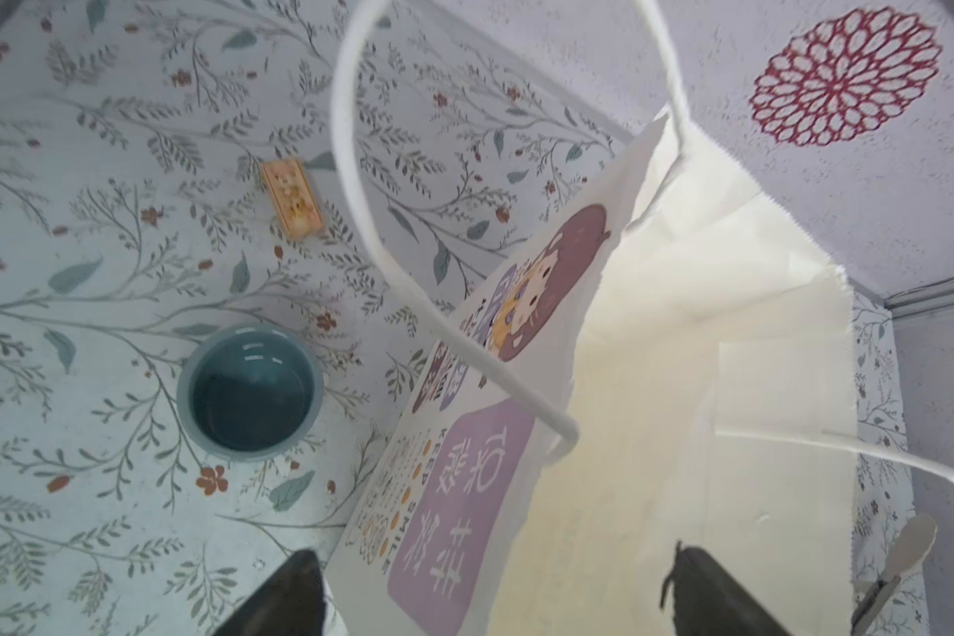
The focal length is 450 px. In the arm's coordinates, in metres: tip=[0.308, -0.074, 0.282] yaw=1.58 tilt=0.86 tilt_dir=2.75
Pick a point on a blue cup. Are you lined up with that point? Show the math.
Blue cup: at (251, 388)
Spot straight below the gripper: (341, 502)
Offset right in the picture ≈ -0.068 m
Offset up in the picture ≈ 0.073 m
Picture right, in the arm's axes = (cos(yaw), sin(yaw)) = (cos(1.58), sin(1.58)) = (-0.009, 1.000)
Picture up, in the arm's axes = (-sin(yaw), cos(yaw)) = (-1.000, -0.009)
Move = offset right × picture right + offset up × picture up = -0.068 × (-0.009, 1.000) + 0.073 × (-1.000, -0.009) = (-0.072, -0.069) m
Goal = tip + move = (0.308, -0.074) + (-0.072, -0.069) = (0.236, -0.143) m
Length of the move = √((-0.072)² + (-0.069)²) = 0.100 m
Lined up (within 0.02 m)? 0.100 ≥ 0.02, so no
